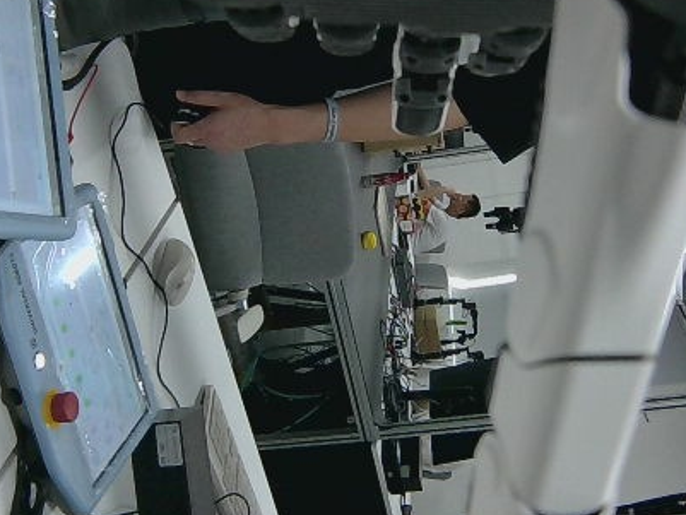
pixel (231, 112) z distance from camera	106.3 cm.
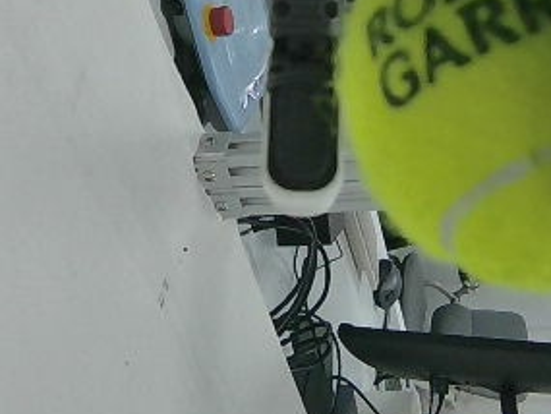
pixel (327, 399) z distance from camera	115.7 cm.
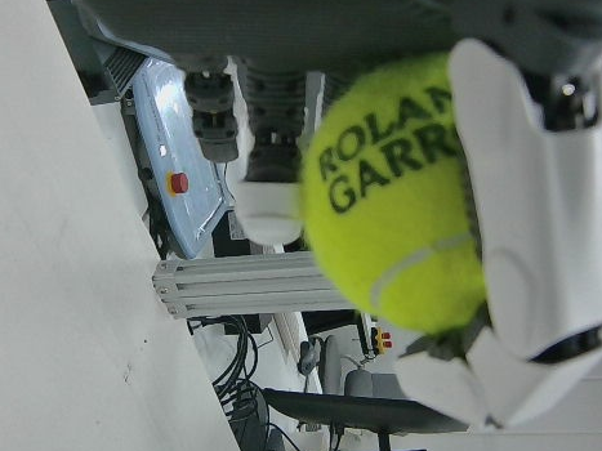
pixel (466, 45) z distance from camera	9.1 cm.
